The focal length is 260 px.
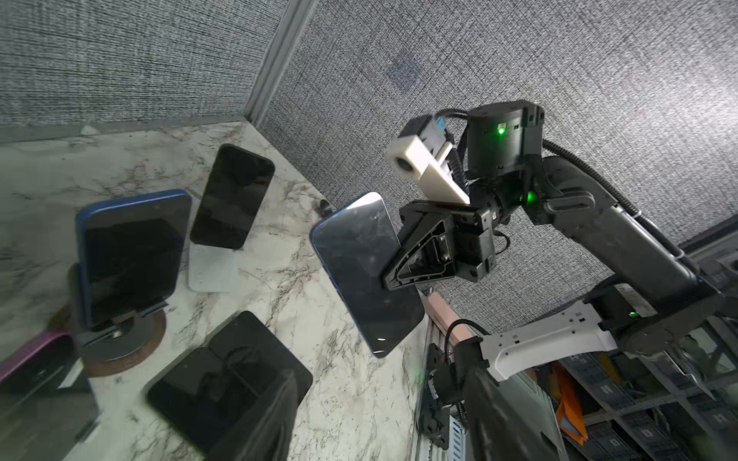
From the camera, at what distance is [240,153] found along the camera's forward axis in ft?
1.087

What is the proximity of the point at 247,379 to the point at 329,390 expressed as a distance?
12.8 cm

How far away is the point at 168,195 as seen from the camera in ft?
0.673

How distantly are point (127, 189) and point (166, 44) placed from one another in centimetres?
25.6

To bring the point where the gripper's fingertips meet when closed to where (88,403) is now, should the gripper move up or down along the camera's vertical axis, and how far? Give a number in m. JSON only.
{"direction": "down", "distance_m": 0.075}

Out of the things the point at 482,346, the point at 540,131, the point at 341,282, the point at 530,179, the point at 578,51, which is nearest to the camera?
the point at 341,282

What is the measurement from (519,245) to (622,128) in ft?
1.046

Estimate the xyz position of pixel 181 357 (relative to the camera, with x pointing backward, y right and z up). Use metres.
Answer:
(-0.314, -0.242, -0.138)

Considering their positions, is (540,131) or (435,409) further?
(435,409)

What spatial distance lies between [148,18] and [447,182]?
0.535 meters

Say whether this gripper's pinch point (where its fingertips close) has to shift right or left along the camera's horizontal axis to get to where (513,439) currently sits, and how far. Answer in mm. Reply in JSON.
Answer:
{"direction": "right", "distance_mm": 33}

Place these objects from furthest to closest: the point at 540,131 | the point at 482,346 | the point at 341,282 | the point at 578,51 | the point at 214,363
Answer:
the point at 578,51 > the point at 482,346 > the point at 214,363 > the point at 540,131 > the point at 341,282

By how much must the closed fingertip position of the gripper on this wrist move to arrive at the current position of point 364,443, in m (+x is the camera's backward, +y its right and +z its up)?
(-0.302, -0.023, -0.247)

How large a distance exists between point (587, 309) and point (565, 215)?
0.236 metres

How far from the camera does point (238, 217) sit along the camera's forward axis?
377 mm

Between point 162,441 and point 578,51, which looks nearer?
point 162,441

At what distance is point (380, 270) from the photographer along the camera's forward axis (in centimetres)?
23.4

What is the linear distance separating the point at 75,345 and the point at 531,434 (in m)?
0.264

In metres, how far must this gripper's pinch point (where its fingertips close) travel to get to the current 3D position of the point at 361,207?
0.141

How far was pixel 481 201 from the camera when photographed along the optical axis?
270 millimetres

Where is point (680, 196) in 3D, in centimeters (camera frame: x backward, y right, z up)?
(-57.2, 66.8, 8.5)

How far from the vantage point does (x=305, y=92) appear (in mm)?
695

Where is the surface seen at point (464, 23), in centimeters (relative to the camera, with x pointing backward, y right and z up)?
(-54.9, 18.1, 42.6)

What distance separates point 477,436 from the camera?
7.4cm

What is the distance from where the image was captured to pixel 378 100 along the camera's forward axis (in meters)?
0.656

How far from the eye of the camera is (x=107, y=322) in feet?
0.789
